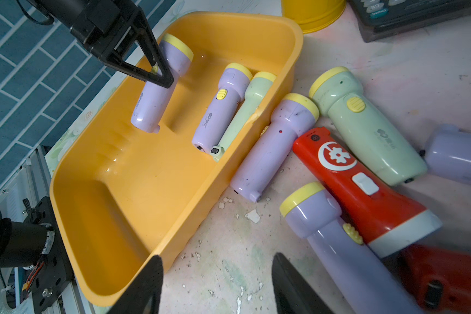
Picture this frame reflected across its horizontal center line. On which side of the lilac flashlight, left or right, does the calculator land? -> right
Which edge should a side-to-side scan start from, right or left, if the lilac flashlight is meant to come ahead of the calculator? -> left
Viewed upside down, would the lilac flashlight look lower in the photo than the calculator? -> no
